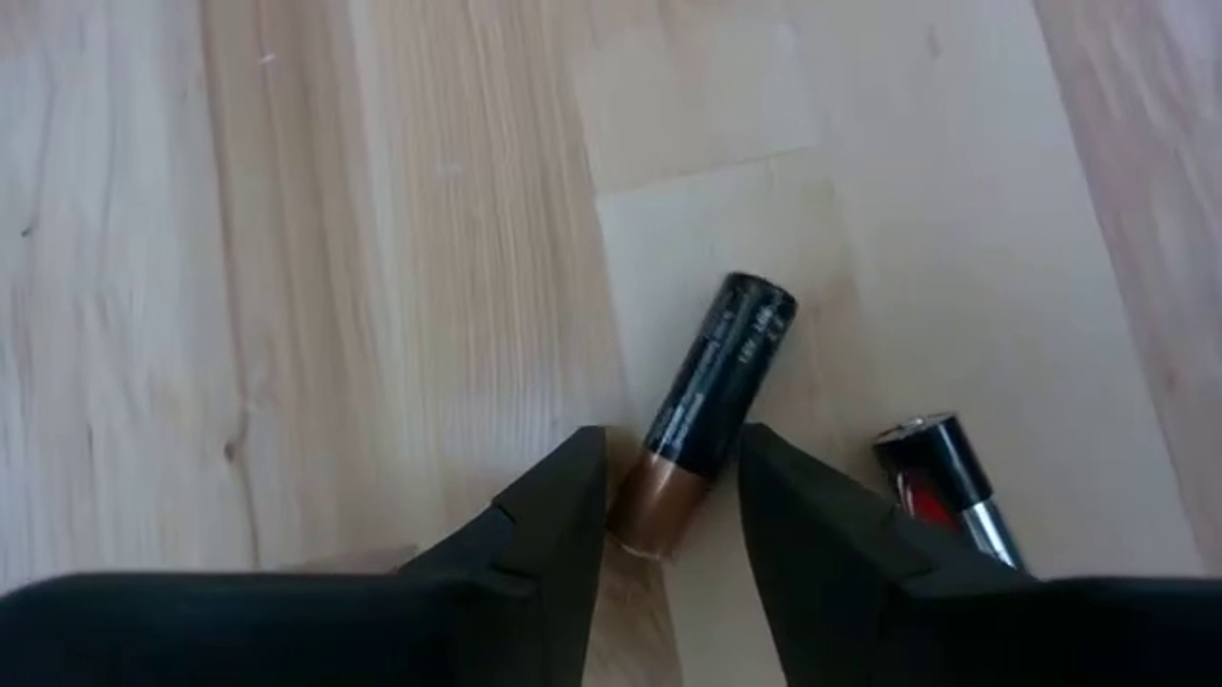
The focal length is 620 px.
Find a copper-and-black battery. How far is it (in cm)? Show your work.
Location: (697, 422)
Endpoints: (633, 552), (768, 283)
Size in the image = sqrt((768 - 633)^2 + (552 - 283)^2) = 301 px
True size ≈ 5.1 cm
Depth = focal length * true size / size in the image = 620 * 5.1 / 301 = 10.5 cm
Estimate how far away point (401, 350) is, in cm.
12.0
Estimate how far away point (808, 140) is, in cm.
11.6
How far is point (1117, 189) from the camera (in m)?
0.109
